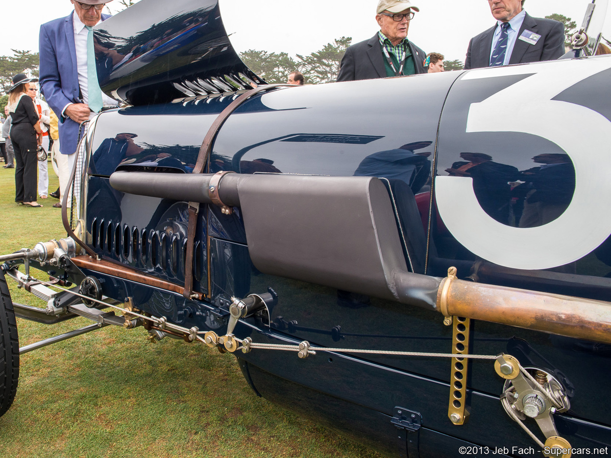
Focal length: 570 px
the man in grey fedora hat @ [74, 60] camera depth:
10.4 ft.
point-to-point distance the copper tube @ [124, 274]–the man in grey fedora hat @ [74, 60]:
5.0 ft.
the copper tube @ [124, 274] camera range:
7.3 ft.
